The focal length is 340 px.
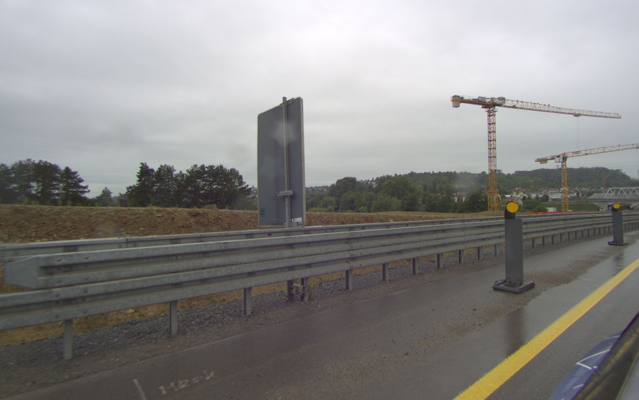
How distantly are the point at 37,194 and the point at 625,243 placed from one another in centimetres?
9488

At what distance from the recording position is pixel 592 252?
10.2 metres

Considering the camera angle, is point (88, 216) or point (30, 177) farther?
point (30, 177)

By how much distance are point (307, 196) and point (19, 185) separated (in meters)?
93.9

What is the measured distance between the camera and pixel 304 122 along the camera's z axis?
533cm

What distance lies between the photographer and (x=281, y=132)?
5.78 meters

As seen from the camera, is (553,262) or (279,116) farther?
(553,262)

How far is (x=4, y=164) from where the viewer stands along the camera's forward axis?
74689mm

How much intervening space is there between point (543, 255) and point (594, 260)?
1.17 m

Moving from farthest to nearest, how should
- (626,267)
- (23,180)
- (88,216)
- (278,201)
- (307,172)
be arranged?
(23,180), (88,216), (626,267), (278,201), (307,172)

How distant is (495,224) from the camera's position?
9489mm

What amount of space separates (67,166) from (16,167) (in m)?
9.97

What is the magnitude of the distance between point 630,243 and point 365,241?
39.6 feet

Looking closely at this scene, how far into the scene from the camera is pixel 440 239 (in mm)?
7562

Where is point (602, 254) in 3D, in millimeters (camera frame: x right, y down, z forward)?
(7896, 1468, 9568)

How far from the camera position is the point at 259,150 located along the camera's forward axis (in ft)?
20.2

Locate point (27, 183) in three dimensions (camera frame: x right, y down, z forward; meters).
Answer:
(-64.32, -3.56, 73.67)

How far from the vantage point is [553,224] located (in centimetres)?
1233

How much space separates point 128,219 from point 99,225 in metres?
0.93

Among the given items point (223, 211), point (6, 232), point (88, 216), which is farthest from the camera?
point (223, 211)

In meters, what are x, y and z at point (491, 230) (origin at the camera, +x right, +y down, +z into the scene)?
(4.59, 0.79, 9.14)

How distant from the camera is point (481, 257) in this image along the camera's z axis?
9.20 metres

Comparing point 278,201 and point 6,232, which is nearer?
point 278,201
